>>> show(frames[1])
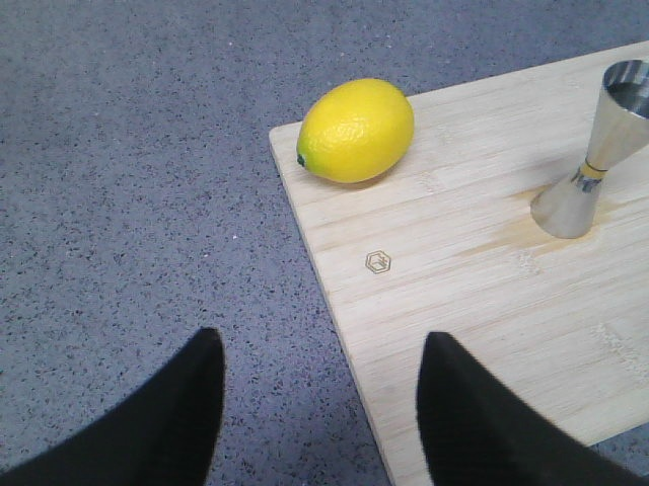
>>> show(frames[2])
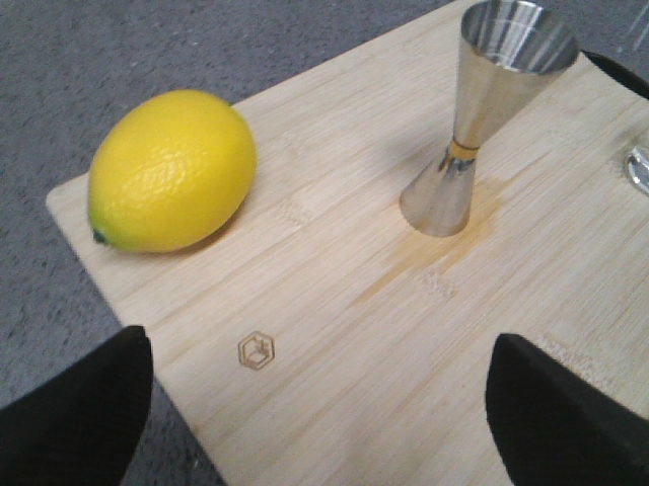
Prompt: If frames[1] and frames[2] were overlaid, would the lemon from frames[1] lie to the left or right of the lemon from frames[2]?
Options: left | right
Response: right

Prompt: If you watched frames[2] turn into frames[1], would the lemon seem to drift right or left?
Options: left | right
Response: right

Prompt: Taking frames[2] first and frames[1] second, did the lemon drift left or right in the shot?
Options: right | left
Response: right

